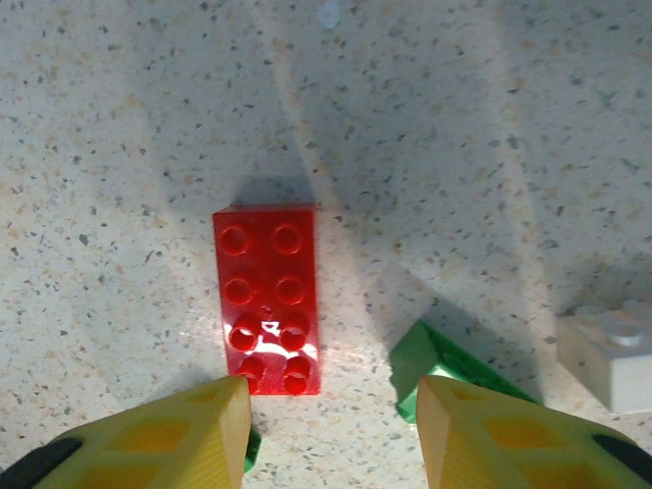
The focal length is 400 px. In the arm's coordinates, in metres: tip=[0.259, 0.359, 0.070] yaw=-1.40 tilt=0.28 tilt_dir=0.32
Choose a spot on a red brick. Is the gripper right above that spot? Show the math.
Red brick: at (267, 302)
Going straight down, the gripper lands at: (339, 313)
Gap right in the image ≈ -0.022 m
Gap up in the image ≈ 0.011 m
Image right, in the arm's axes = (cos(yaw), sin(yaw)) = (cos(-1.40), sin(-1.40)) = (0.170, -0.985)
Image up, in the arm's axes = (-sin(yaw), cos(yaw)) = (0.985, 0.170)
Move = gap right × image right + gap up × image up = -0.022 × (0.170, -0.985) + 0.011 × (0.985, 0.170) = (0.007, 0.024) m
Target = tip + move = (0.259, 0.359) + (0.007, 0.024) = (0.266, 0.383) m
Distance to move = √(0.007² + 0.024²) = 0.025 m
Lined up (within 0.02 m)? 0.025 ≥ 0.02, so no
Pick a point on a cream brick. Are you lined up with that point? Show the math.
Cream brick: at (609, 357)
Going straight down, the gripper lands at: (339, 313)
Gap right in the image ≈ 0.081 m
Gap up in the image ≈ -0.004 m
Image right, in the arm's axes = (cos(yaw), sin(yaw)) = (cos(-1.40), sin(-1.40)) = (0.170, -0.985)
Image up, in the arm's axes = (-sin(yaw), cos(yaw)) = (0.985, 0.170)
Move = gap right × image right + gap up × image up = 0.081 × (0.170, -0.985) + (-0.004) × (0.985, 0.170) = (0.010, -0.080) m
Target = tip + move = (0.259, 0.359) + (0.010, -0.080) = (0.269, 0.279) m
Distance to move = √(0.010² + (-0.080)²) = 0.081 m
Lined up (within 0.02 m)? 0.081 ≥ 0.02, so no
